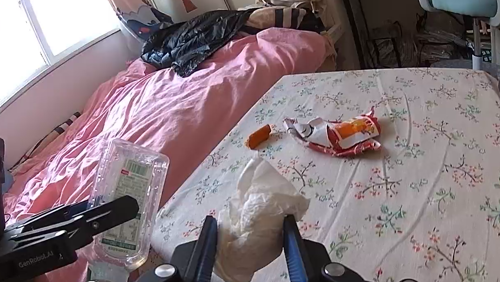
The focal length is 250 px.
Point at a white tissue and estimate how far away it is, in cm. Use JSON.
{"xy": [250, 222], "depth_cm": 11.6}
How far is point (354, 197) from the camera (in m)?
0.258
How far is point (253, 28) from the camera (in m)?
0.852
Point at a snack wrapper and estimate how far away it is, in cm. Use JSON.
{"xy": [351, 137], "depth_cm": 31.6}
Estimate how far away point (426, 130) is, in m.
0.285
